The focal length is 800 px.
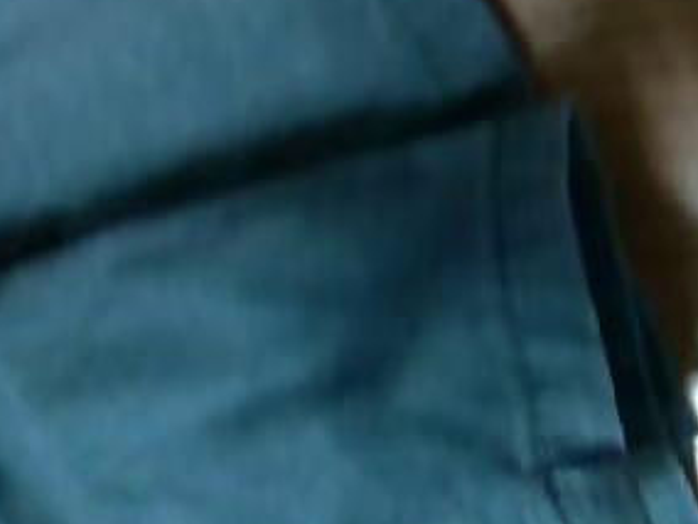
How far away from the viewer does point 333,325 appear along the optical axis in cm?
13.1

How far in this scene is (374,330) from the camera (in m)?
0.128

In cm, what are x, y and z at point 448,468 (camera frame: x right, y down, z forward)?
(1.7, 3.4, 12.9)

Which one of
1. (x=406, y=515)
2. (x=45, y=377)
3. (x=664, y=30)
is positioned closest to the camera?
(x=664, y=30)

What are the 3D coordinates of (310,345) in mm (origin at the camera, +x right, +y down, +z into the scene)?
(-6, 14, 133)

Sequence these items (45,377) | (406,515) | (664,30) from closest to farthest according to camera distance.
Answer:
1. (664,30)
2. (406,515)
3. (45,377)

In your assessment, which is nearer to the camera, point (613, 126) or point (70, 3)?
point (613, 126)

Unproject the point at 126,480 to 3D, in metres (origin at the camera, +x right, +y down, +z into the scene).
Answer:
(-0.043, 0.043, 0.157)

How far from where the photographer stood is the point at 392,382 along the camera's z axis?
0.423 ft

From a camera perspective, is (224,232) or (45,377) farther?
(45,377)

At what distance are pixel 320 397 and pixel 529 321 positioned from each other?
0.039 m

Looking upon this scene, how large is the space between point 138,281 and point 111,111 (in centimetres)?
3.2

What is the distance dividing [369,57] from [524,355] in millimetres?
52

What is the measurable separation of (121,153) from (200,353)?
0.136 feet

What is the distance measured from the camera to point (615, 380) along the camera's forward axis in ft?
0.378

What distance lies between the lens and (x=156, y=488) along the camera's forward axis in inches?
6.10

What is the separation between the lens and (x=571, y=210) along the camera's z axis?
0.112 m

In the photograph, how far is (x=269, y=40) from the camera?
13.5cm

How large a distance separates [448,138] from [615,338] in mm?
39

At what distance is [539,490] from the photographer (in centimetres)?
12.3

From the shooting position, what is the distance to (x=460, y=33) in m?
0.120

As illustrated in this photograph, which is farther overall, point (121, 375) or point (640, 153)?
point (121, 375)
